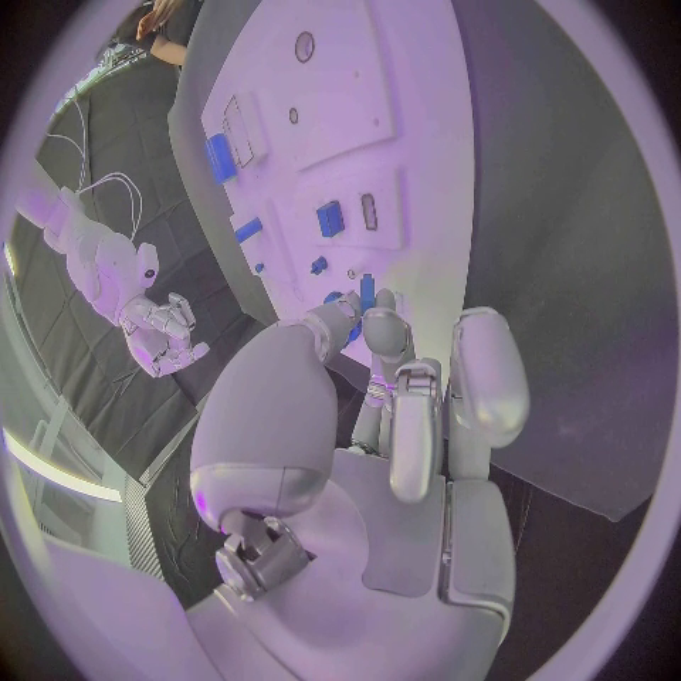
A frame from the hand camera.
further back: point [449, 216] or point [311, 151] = point [311, 151]
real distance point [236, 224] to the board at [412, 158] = 32.9 cm
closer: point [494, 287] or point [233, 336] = point [494, 287]
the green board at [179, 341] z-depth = no green board in view
